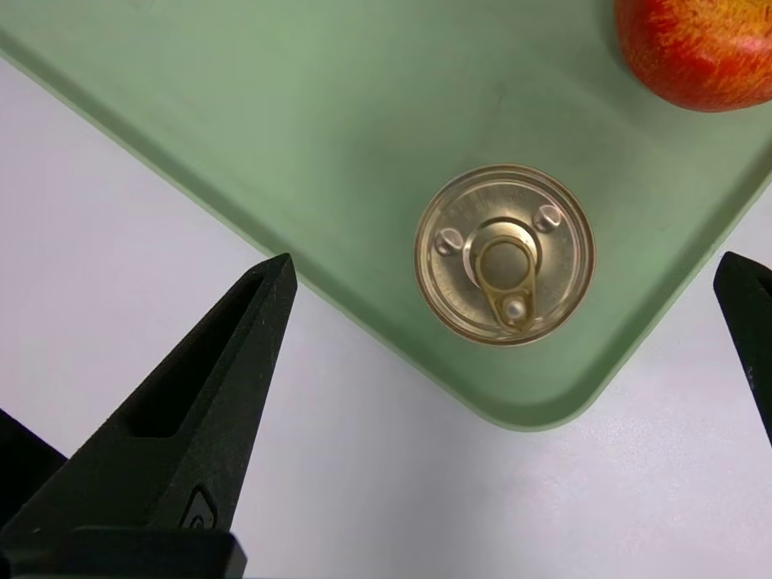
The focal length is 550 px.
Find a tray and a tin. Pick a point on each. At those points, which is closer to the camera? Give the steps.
Tray: pixel (307, 102), depth ~ 23.1 cm
Tin: pixel (506, 238), depth ~ 19.8 cm
Depths: 19.8 < 23.1
Closer: tin
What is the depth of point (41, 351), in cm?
25.0
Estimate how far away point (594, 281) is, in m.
0.232
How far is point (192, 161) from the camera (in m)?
0.237
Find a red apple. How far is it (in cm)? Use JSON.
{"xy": [723, 45], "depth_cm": 16.2}
